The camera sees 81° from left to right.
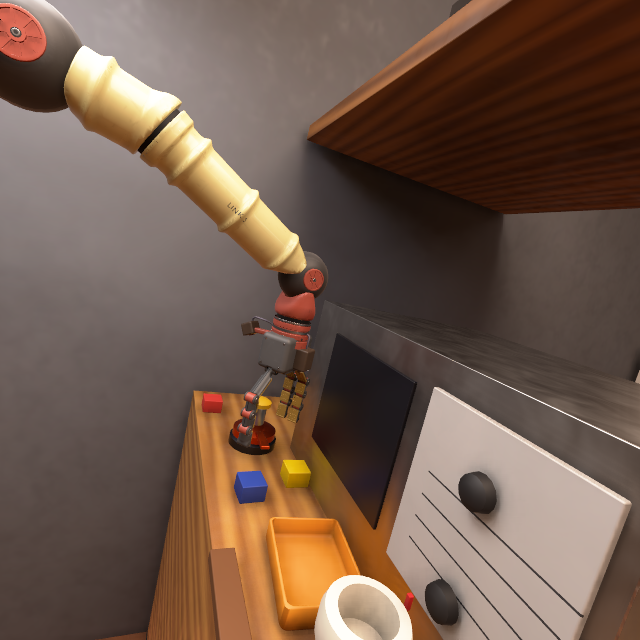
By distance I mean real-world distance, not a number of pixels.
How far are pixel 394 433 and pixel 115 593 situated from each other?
118.8 centimetres

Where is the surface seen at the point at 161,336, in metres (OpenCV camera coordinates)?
(-0.441, 0.046, 1.034)

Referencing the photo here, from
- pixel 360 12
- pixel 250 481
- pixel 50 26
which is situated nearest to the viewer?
pixel 50 26

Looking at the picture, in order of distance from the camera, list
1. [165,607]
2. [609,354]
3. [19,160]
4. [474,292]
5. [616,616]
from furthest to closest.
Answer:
[609,354] → [474,292] → [165,607] → [19,160] → [616,616]

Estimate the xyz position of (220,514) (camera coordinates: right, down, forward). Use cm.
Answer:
(-16.8, 32.9, 62.8)

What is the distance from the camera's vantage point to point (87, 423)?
101.6 centimetres

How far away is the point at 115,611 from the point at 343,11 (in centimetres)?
190.2

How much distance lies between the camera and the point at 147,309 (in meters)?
1.006

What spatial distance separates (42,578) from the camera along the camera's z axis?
1.065 metres

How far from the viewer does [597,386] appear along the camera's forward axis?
515 mm

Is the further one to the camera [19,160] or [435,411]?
[19,160]

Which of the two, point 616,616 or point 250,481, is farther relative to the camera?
point 250,481

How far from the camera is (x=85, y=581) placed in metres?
1.112

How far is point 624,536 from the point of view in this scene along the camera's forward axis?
273 millimetres

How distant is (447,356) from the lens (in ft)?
1.541

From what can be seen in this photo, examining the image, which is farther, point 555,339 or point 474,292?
point 555,339

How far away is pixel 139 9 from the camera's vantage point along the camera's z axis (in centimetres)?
85.8

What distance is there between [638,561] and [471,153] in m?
0.820

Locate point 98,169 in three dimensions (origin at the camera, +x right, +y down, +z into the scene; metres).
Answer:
(-0.535, -0.364, 0.898)

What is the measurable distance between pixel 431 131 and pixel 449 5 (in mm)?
656

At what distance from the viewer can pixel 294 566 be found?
0.553 meters

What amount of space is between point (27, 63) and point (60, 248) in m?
0.651

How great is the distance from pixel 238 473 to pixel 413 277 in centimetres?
87.5
